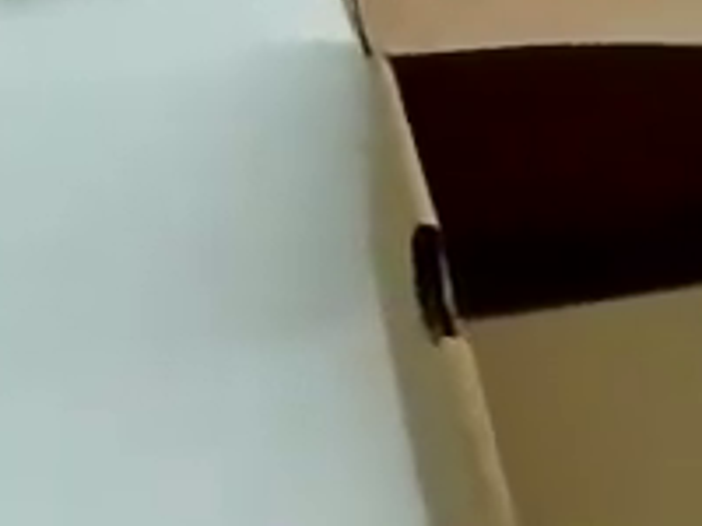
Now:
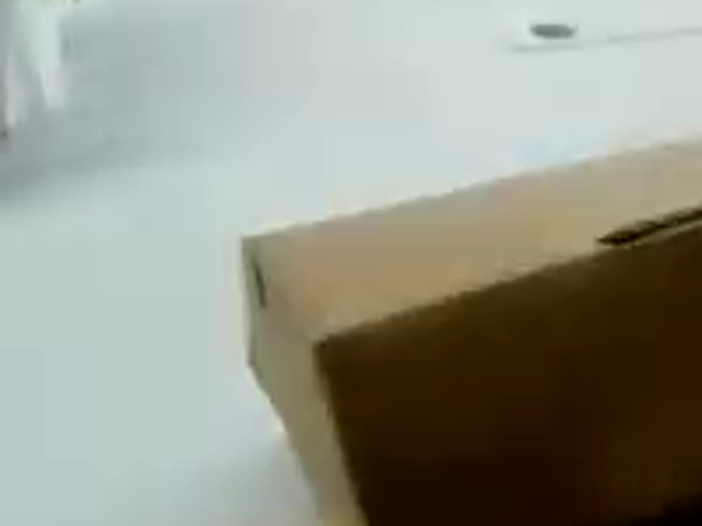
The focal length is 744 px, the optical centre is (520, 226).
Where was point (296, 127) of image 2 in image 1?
out of view
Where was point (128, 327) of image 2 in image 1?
[187, 132]
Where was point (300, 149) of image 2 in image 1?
out of view
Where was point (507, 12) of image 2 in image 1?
out of view
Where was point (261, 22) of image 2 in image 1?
out of view
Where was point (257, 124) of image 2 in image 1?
out of view
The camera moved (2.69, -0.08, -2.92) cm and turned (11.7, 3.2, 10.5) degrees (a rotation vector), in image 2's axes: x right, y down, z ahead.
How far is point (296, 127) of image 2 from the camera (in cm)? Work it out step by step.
Same point in image 1: out of view, so can't triangulate
Depth ≈ 47.8 cm
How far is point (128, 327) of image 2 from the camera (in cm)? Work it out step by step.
Same point in image 1: (187, 132)
Lens distortion: too large to triangulate
Depth ≈ 31.2 cm
